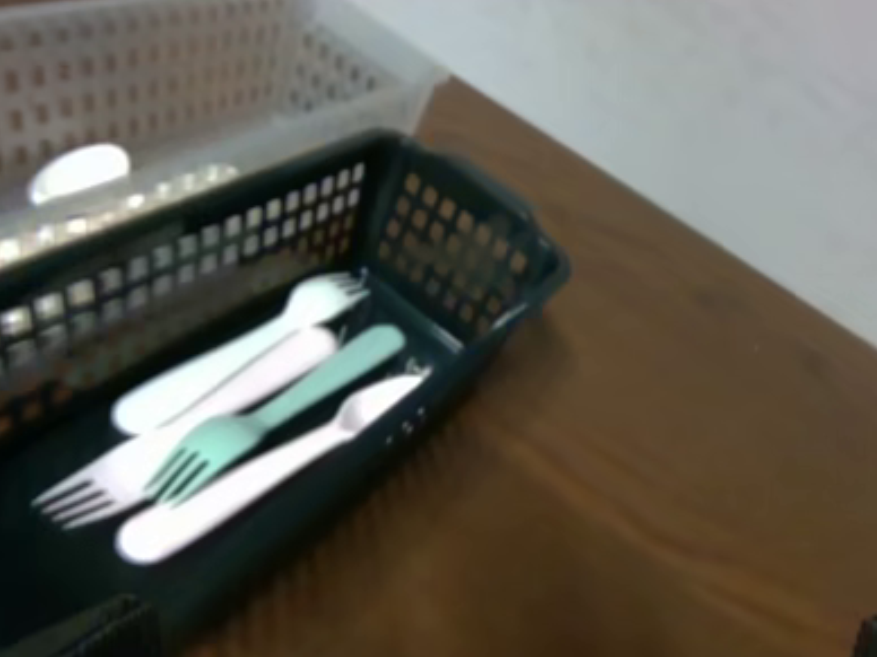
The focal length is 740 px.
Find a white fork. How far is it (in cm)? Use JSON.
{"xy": [102, 488], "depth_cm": 28.5}
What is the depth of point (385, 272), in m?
0.42
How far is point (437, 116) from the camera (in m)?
0.59
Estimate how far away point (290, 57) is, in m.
0.47
